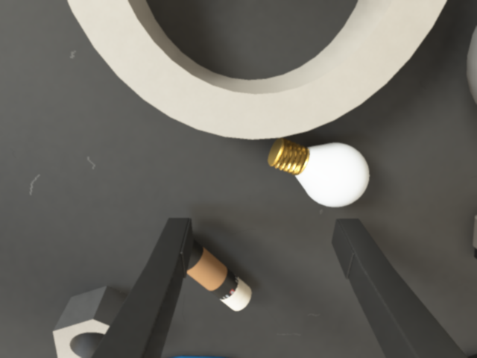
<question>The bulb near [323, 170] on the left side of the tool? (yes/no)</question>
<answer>no</answer>
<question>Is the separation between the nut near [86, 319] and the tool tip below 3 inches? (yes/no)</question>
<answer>no</answer>
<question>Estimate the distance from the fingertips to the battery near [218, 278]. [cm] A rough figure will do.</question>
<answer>Roughly 4 centimetres.</answer>
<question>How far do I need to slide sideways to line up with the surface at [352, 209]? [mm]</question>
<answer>Just about 45 millimetres to the right.</answer>
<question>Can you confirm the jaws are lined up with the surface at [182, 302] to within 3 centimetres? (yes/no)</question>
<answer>no</answer>
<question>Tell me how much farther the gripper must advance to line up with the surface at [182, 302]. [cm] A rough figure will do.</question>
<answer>1 centimetre more.</answer>
